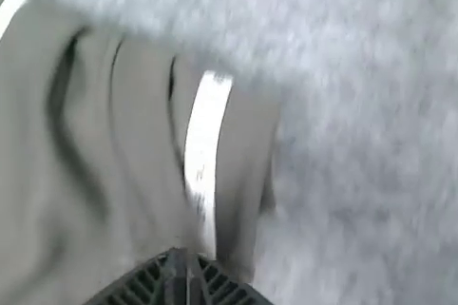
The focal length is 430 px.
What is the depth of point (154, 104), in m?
0.153
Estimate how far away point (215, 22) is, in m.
0.166
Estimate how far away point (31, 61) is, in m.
0.151
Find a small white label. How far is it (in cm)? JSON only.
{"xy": [208, 111], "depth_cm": 15.2}
